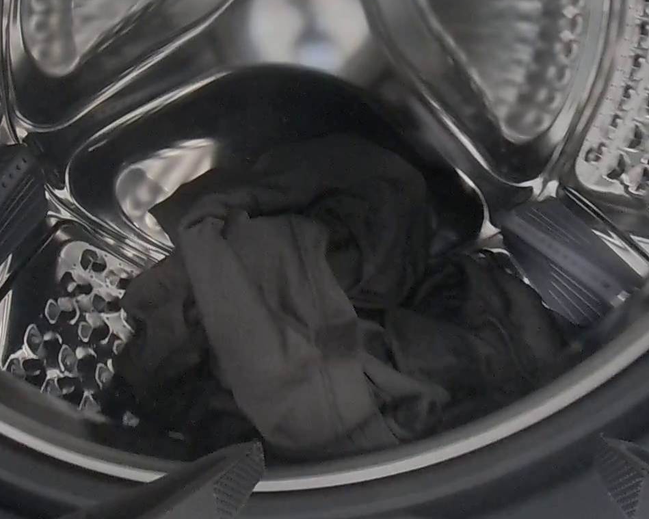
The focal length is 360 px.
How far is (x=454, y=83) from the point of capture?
0.242 metres

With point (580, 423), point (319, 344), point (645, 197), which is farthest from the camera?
point (645, 197)

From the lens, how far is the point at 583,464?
86 mm

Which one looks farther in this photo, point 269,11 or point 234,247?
point 269,11

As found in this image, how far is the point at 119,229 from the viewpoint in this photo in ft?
1.008

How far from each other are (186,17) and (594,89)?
1.051 feet

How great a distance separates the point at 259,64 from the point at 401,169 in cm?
11.7

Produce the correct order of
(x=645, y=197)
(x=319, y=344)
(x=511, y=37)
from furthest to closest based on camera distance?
(x=511, y=37) → (x=645, y=197) → (x=319, y=344)

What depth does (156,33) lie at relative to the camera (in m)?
0.210

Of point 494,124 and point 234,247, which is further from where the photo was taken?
point 494,124

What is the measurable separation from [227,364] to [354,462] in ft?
0.202

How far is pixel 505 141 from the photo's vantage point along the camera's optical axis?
279 millimetres

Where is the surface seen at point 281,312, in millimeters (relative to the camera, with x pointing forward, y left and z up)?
(149, 18, -22)

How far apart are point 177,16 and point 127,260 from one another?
0.653 ft

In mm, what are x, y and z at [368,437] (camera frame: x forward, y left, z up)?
(128, -14, -69)

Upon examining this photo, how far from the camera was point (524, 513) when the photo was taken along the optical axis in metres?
0.087

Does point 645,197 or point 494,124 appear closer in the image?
point 645,197

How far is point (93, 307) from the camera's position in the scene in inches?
10.38

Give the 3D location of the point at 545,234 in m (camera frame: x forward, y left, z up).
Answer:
(0.243, -0.172, 0.021)

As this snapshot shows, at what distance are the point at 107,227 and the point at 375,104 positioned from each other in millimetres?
248

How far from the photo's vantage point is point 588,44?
0.219 m

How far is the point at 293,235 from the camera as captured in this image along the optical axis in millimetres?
164

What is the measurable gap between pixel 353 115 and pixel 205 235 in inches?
5.83
